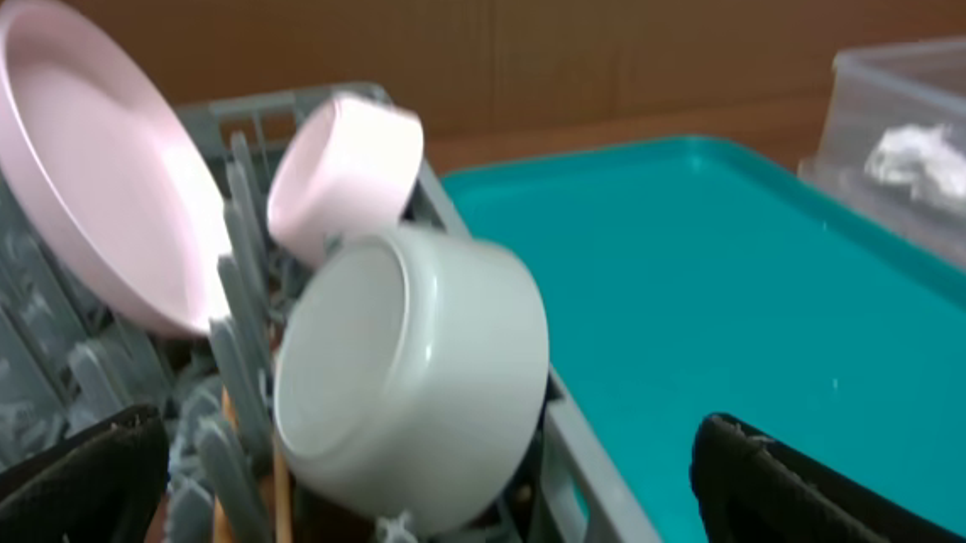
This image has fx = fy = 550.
Do you know how far the fingertips are from the pink bowl at (98, 159)? I need it in inches.
=> 11.0
